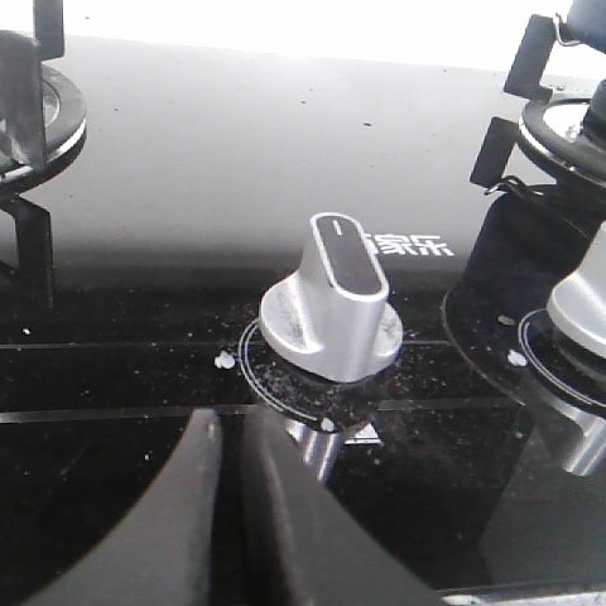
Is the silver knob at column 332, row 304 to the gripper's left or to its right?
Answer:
right
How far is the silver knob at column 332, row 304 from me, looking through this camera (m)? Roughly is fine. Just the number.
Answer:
0.16
